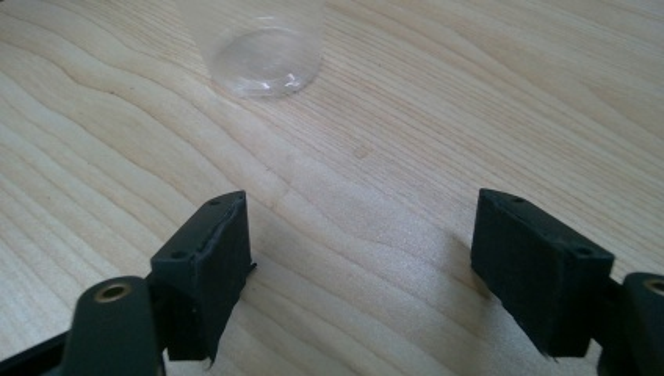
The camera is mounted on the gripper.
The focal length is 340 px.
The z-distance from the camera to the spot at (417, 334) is 0.096 metres.
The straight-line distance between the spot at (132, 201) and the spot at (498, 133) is 0.137 metres.
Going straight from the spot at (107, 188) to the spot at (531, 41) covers 0.192 metres.
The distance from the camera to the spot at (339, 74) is 0.148 metres.
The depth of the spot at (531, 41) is 0.160 metres.
